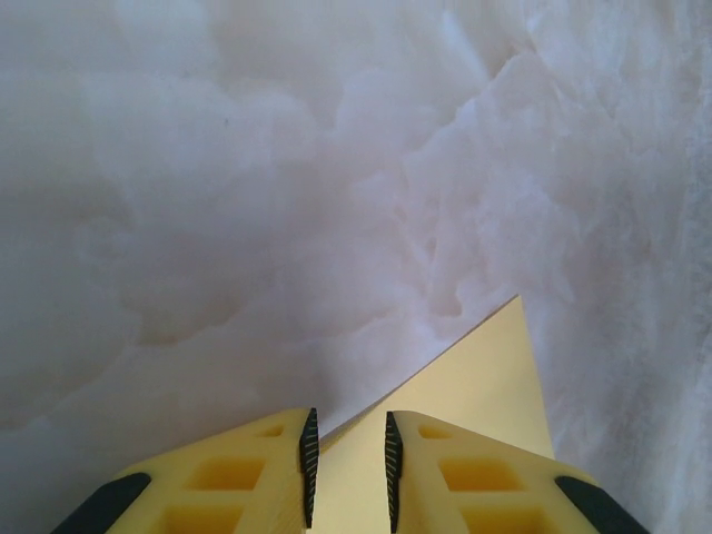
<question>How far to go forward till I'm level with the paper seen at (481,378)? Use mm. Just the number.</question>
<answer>38</answer>
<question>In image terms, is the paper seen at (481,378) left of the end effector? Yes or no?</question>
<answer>no</answer>
